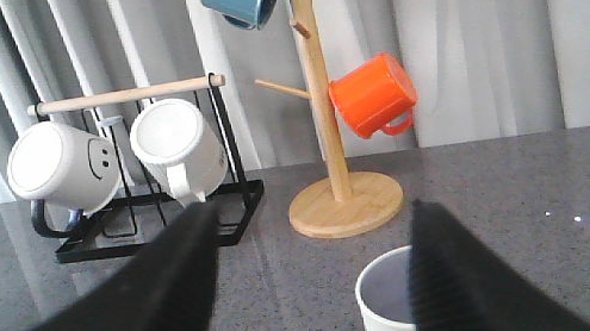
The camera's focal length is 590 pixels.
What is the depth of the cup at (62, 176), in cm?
65.1
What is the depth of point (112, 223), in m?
0.757
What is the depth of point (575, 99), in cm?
73.4
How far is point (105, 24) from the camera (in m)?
0.821
